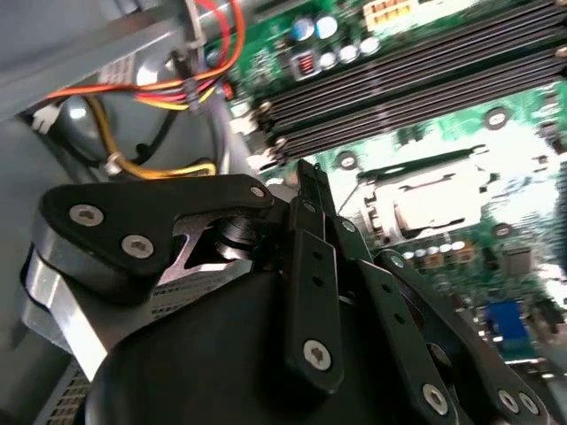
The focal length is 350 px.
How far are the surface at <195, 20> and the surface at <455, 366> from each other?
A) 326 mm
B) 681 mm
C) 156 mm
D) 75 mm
C) 156 mm
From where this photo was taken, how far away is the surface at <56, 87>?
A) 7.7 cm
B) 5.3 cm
A) 7.7 cm
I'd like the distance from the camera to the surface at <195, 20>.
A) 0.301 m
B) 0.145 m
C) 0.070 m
B) 0.145 m
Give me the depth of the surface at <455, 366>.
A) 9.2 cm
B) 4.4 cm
A) 9.2 cm
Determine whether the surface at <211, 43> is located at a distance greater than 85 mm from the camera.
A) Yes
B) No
A) Yes
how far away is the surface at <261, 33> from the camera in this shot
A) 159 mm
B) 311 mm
A) 159 mm
